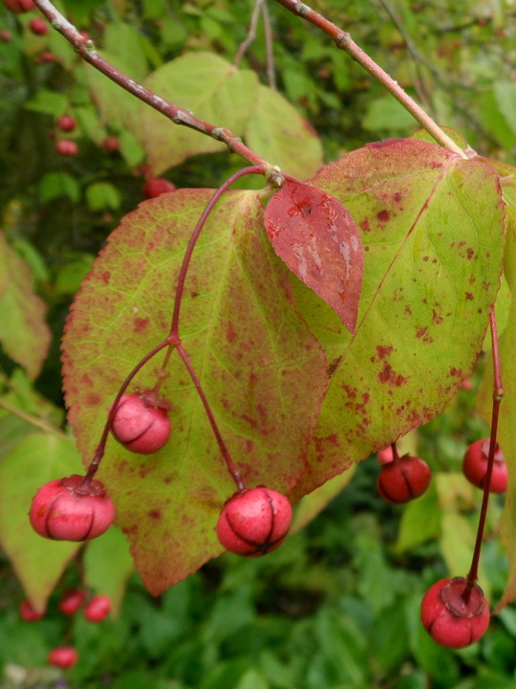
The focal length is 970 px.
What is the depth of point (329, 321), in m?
0.156
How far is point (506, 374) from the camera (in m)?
0.157
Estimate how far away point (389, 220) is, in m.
0.154
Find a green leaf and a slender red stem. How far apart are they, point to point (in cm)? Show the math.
Green leaf: at (224, 356), depth: about 15.4 cm
Slender red stem: at (175, 344), depth: about 14.7 cm
Gap in the image plane: about 0.7 cm
Depth gap = 15.4 - 14.7 = 0.7 cm
Straight-line distance = sqrt(gap in the image plane^2 + depth gap^2) = sqrt(0.7^2 + 0.7^2) = 1.0 cm
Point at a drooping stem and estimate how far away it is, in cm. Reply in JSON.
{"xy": [489, 461], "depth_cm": 15.8}
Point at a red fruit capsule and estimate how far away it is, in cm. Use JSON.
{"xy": [72, 509], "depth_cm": 15.0}
